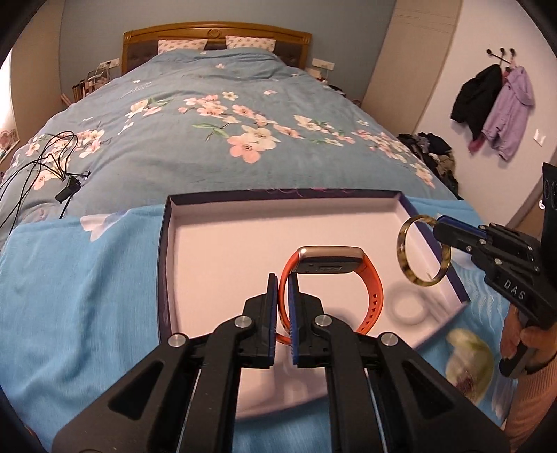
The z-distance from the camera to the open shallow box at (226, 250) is 192 millimetres.
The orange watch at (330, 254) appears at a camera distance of 120 millimetres.
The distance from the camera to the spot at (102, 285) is 133 millimetres.
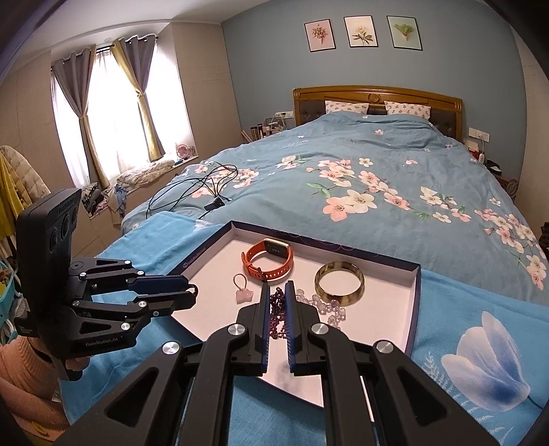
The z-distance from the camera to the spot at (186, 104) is 1918 millimetres.
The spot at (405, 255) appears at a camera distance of 362 millimetres.
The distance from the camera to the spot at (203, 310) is 244 millimetres.
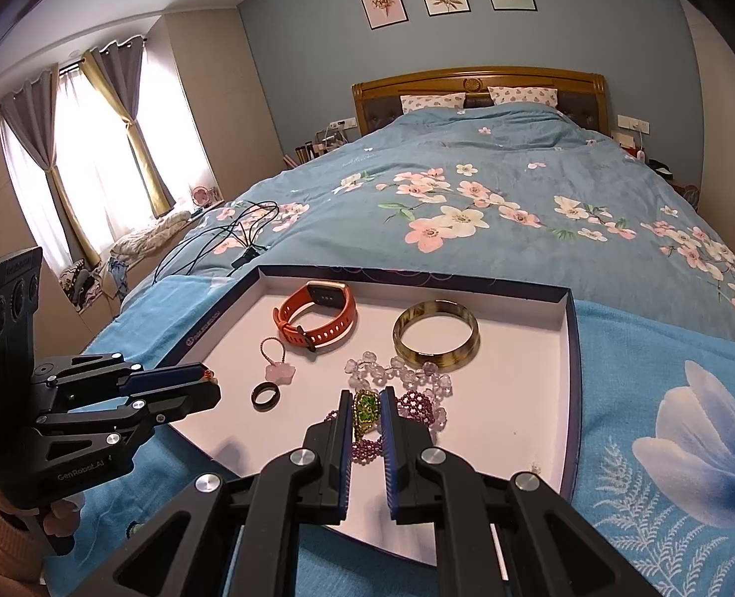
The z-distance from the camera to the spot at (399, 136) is 1431 millimetres.
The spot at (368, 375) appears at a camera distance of 200 millimetres.
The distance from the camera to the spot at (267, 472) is 67 millimetres.
